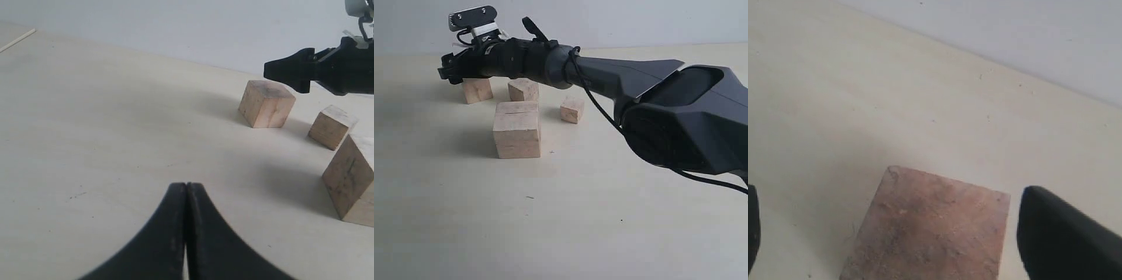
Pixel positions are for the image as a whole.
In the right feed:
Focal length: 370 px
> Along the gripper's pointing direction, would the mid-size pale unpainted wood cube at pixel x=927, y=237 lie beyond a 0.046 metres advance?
Nope
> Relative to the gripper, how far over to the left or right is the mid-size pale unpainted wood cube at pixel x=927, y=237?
Right: 0.02 metres
